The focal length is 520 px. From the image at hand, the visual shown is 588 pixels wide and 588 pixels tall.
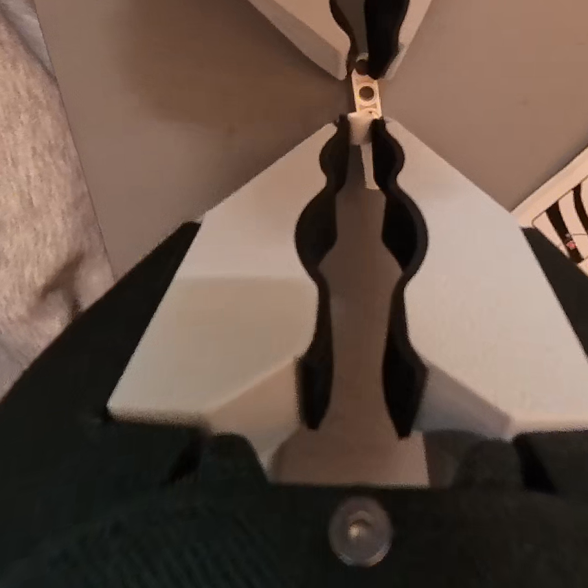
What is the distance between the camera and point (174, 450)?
0.068 metres

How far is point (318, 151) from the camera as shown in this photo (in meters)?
0.112

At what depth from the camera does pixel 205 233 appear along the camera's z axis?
0.312 feet

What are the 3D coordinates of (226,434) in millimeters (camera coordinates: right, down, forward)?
(-7, 15, 68)

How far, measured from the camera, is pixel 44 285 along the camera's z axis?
0.229 meters

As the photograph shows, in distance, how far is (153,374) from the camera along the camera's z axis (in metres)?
0.076

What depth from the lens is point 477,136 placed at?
155mm

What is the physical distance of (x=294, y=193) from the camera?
0.101 meters

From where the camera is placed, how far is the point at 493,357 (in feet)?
0.236

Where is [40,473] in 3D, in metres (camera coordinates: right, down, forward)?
(-0.027, 0.018, 0.069)

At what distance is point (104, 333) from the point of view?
8.2 centimetres
